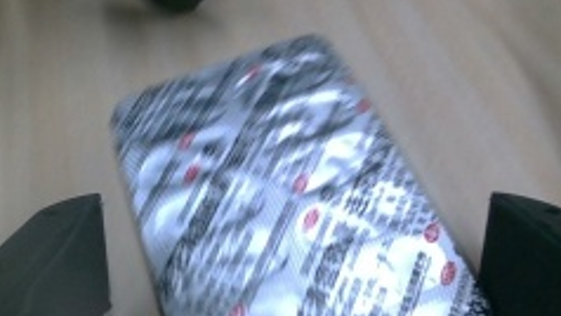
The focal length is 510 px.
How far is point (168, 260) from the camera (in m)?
0.112
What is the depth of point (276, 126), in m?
0.123
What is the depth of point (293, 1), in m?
0.149
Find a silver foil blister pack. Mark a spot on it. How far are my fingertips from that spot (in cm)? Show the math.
Where the fingertips would meet: at (289, 220), depth ≈ 11.2 cm
Silver foil blister pack: at (305, 298), depth ≈ 10.4 cm
Ahead = object depth - fingertip depth = 10.4 - 11.2 = -0.8 cm
Right of the fingertips ≈ 0.3 cm
Down from the fingertips ≈ 1.5 cm
Straight-line distance = √(ahead² + right² + down²) = √((-0.8)² + 0.3² + 1.5²) = 1.7 cm
